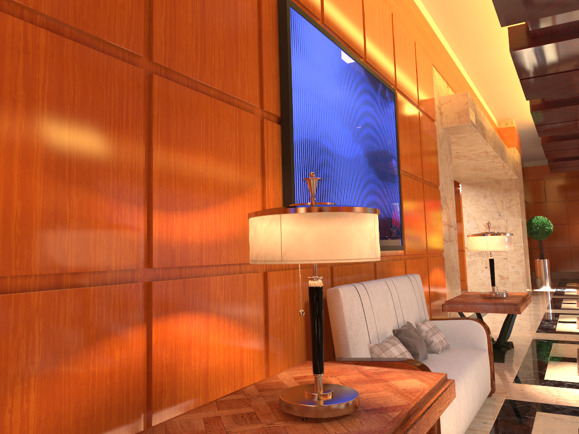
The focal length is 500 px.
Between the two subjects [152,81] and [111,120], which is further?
[152,81]

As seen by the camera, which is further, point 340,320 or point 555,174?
point 555,174

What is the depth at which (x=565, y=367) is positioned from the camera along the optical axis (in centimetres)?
468

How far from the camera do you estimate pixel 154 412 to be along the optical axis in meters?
1.81

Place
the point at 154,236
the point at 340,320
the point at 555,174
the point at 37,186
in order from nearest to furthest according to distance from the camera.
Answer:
1. the point at 37,186
2. the point at 154,236
3. the point at 340,320
4. the point at 555,174

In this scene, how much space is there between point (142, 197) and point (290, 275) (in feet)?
3.76

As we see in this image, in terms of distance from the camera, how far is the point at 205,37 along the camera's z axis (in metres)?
2.25

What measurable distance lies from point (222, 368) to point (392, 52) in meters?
3.59

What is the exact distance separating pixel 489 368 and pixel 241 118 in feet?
9.08

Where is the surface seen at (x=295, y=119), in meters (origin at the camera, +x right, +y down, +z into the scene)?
(0.03, -0.44, 2.83)

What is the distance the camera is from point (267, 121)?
8.73 feet

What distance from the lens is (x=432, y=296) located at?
211 inches

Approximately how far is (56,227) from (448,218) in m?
5.71

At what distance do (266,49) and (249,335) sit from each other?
1500 millimetres

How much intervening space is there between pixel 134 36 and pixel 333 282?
1975 mm

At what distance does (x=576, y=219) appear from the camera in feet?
56.2

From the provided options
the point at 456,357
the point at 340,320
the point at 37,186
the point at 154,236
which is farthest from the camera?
the point at 456,357

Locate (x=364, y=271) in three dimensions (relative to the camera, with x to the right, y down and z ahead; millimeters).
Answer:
(559, 553, 3711)

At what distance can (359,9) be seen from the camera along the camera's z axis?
4059 mm

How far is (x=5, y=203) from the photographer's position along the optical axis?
140cm

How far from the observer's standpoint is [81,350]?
5.16ft

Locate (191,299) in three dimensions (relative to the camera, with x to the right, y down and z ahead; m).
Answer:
(-0.40, 0.42, 2.04)

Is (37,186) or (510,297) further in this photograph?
(510,297)
